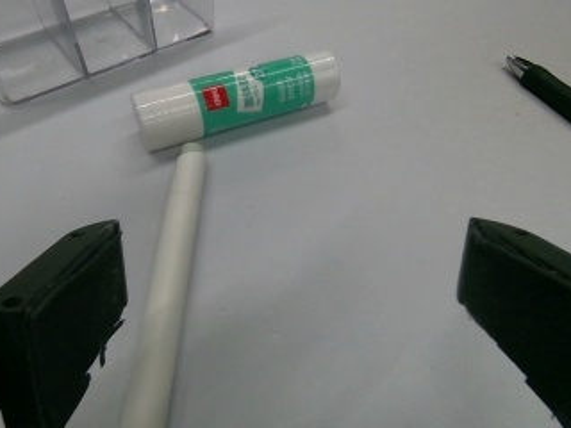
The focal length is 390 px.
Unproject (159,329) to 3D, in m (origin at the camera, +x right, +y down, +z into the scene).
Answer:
(-0.041, 0.038, 0.123)

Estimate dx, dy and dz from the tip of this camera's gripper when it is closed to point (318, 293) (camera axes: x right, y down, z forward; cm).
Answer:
(1.2, 2.2, 3.1)

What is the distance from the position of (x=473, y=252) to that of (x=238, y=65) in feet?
0.57

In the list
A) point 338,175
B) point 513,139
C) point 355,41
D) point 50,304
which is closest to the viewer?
point 50,304

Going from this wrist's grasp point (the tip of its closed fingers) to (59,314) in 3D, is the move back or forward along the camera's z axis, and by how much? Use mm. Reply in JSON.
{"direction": "back", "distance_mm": 51}

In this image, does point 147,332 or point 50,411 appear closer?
point 50,411

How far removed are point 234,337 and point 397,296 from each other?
6.2cm

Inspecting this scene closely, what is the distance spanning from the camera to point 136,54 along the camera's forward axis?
21.5 centimetres

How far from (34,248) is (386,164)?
155 mm

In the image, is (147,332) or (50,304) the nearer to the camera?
(50,304)

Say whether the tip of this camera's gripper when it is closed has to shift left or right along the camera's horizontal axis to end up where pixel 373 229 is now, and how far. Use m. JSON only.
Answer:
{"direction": "right", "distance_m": 0.037}

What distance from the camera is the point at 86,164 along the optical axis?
0.17 m

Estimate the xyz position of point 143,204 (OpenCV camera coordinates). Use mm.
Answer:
(-60, -4, 158)

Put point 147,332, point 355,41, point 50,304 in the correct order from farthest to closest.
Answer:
point 355,41 → point 147,332 → point 50,304

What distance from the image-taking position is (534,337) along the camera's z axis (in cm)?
7.5

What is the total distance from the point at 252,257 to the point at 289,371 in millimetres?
44

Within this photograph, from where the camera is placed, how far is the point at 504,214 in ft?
0.58

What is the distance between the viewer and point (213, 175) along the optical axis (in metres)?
0.17

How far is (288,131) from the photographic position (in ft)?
0.63

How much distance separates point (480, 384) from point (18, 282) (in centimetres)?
13.9

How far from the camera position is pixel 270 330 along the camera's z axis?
0.14 meters

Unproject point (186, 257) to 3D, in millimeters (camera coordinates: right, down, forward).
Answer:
(-37, 16, 141)

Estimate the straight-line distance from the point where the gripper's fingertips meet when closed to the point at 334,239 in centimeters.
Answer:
5.0

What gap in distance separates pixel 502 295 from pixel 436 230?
0.291ft

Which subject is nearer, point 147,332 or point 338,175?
point 147,332

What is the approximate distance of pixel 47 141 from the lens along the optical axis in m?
0.17

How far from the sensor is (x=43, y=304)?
59mm
